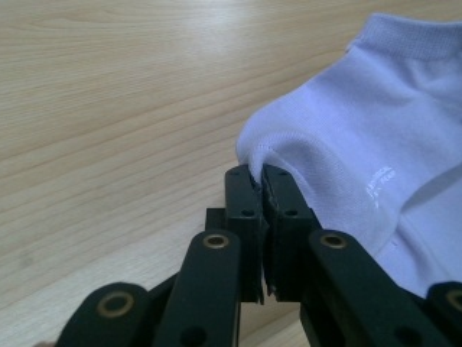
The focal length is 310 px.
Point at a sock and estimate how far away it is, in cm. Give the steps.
Pixel: (384, 122)
Opposite edges: (341, 60), (446, 170)
Apparent size = √((446 - 341)² + (170 - 60)²) = 152 px
True size ≈ 7.8 cm
Depth = focal length · true size / apparent size = 310 · 7.8 / 152 = 15.9 cm
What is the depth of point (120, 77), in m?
0.21
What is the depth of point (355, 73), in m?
0.16
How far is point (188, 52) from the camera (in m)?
0.23
